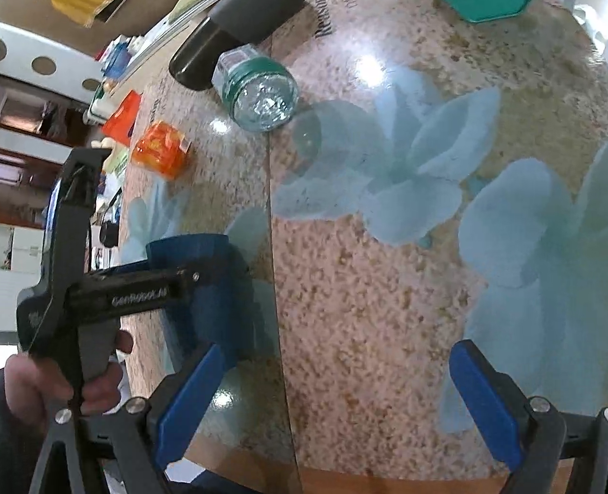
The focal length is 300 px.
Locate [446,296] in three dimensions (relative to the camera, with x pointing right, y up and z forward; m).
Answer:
(0.091, -0.032, 0.172)

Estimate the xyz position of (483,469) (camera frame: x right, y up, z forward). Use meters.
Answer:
(0.124, -0.160, 0.136)

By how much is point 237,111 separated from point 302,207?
0.319 ft

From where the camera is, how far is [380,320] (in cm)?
19.4

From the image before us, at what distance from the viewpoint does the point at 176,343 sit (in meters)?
0.237

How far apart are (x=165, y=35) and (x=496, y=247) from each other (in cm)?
205.1

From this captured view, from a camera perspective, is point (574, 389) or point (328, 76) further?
point (328, 76)

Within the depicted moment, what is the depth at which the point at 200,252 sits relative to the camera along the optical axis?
0.237 m

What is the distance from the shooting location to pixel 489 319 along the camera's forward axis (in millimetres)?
155

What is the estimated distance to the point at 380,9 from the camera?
0.220 meters

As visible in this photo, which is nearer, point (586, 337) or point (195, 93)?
point (586, 337)

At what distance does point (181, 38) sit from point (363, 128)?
189.9 centimetres

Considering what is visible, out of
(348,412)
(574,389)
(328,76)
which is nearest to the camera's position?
(574,389)

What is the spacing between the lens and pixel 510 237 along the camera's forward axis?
0.505 feet

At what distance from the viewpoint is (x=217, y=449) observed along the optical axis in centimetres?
26.8

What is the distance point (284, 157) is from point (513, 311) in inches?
8.54

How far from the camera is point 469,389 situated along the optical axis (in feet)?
0.281

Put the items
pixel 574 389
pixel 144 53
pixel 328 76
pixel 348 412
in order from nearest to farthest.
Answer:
pixel 574 389, pixel 348 412, pixel 328 76, pixel 144 53

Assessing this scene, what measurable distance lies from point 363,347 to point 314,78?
239mm

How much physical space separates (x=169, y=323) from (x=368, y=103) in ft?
0.825

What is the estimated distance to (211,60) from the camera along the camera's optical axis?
280 mm

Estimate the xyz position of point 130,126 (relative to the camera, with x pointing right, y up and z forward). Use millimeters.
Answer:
(-573, 392, 778)

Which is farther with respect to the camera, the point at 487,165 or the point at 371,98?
the point at 371,98
